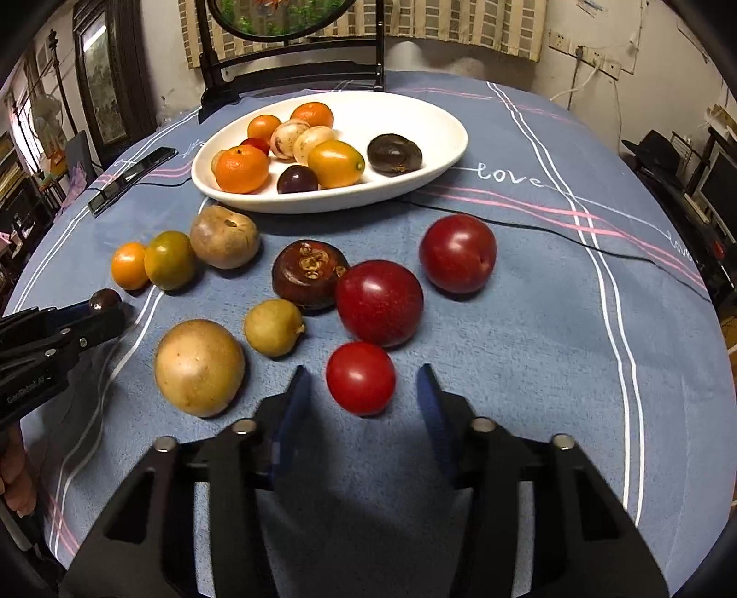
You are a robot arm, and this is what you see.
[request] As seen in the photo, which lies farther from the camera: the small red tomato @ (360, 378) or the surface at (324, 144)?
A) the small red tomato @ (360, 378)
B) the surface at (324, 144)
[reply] B
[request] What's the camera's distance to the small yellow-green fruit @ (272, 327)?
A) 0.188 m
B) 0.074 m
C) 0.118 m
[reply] C
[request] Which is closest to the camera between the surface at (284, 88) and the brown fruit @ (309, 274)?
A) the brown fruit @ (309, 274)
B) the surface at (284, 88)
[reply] A
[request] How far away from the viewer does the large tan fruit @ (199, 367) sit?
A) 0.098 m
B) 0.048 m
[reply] A
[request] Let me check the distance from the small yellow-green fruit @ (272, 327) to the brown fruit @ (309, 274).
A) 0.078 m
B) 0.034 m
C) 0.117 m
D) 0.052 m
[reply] B
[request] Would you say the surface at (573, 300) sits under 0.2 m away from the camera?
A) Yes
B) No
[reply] A
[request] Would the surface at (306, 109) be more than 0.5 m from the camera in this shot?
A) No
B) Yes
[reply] A
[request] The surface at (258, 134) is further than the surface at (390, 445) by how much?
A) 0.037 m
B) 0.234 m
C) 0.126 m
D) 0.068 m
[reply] C
